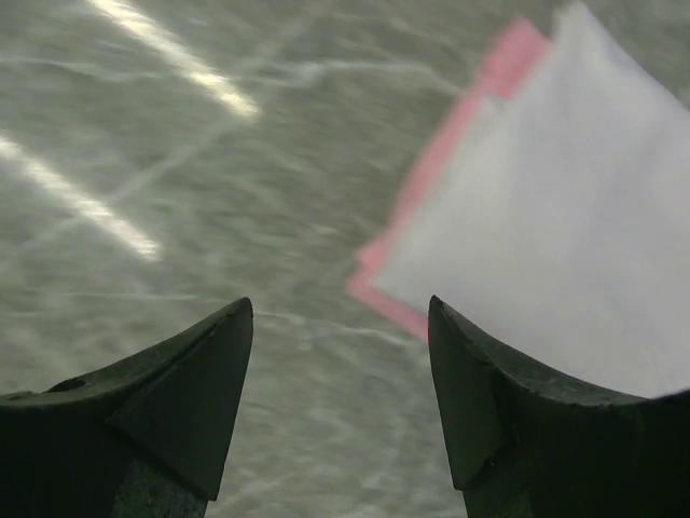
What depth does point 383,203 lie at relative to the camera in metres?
0.29

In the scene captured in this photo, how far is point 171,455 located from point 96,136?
0.26 meters

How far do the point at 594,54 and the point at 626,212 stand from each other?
10.5 centimetres

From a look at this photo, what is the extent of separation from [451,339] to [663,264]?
0.842ft

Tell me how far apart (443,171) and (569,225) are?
93 millimetres

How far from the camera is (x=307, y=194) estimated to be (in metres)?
0.29

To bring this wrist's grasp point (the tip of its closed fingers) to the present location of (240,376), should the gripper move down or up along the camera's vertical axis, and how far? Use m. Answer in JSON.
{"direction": "down", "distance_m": 0.019}

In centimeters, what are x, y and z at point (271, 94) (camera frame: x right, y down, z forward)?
(-5.4, -10.6, 27.6)

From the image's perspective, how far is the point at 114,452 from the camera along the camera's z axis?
65mm

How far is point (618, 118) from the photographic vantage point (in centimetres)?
27.6

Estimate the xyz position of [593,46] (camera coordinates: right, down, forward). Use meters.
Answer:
(0.155, -0.135, 0.270)

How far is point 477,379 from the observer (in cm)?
8.8

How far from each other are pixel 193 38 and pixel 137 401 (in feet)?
0.86

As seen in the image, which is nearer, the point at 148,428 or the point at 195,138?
the point at 148,428

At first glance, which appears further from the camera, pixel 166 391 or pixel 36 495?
pixel 166 391

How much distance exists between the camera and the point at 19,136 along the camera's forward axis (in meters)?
0.27

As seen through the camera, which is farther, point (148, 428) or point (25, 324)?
point (25, 324)

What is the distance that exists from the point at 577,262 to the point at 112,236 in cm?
31.1

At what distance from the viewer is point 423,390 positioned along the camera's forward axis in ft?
1.03

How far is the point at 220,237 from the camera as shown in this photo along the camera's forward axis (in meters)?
0.29

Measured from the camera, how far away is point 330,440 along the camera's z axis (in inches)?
12.40

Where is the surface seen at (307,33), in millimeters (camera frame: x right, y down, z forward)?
(-29, -144, 272)

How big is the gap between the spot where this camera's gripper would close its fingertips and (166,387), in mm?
74

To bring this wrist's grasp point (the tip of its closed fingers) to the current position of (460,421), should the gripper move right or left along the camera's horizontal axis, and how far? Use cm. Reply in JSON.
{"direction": "right", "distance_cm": 3.2}

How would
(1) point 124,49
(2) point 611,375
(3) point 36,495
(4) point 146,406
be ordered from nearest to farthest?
(3) point 36,495 < (4) point 146,406 < (1) point 124,49 < (2) point 611,375

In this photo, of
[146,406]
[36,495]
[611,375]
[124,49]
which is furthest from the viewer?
[611,375]

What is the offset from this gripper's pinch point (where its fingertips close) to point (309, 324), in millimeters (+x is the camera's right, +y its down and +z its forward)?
(-25, 29, 151)
